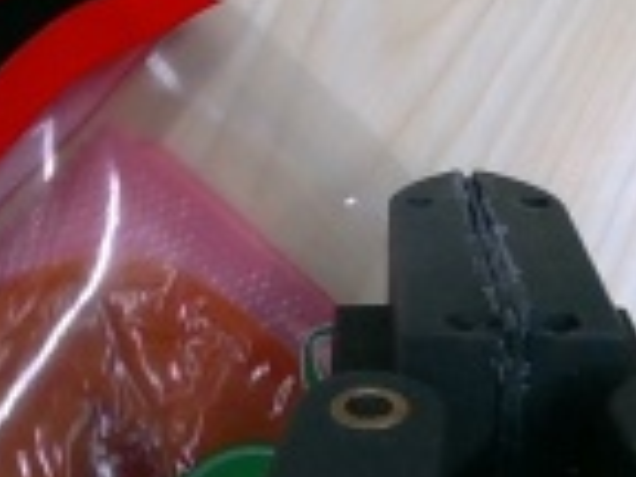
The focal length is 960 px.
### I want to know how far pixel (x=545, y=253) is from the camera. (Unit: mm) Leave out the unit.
85

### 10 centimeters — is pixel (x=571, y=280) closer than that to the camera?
yes

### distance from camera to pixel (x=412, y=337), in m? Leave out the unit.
0.075

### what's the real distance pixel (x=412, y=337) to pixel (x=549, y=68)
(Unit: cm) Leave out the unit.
7.3

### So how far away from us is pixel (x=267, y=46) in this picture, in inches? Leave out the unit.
5.2

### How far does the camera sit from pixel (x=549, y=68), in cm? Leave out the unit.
13.5

